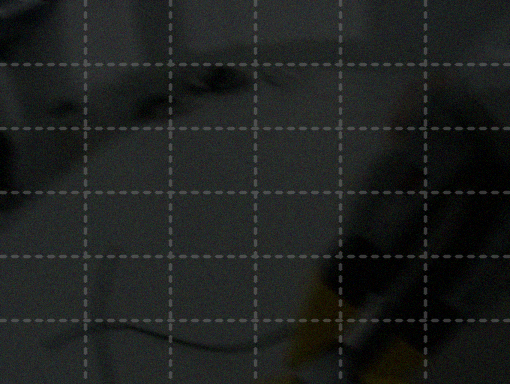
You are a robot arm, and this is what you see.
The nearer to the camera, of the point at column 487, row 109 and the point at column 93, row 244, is the point at column 487, row 109.
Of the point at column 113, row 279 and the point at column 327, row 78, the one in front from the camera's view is the point at column 113, row 279.
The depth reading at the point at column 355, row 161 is 67.2 cm.
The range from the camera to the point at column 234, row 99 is 134.8 cm.
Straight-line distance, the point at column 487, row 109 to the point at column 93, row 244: 67.3 cm.
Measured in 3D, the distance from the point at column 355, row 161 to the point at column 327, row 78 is 103.1 cm.
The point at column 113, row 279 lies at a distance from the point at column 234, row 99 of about 105.3 cm.
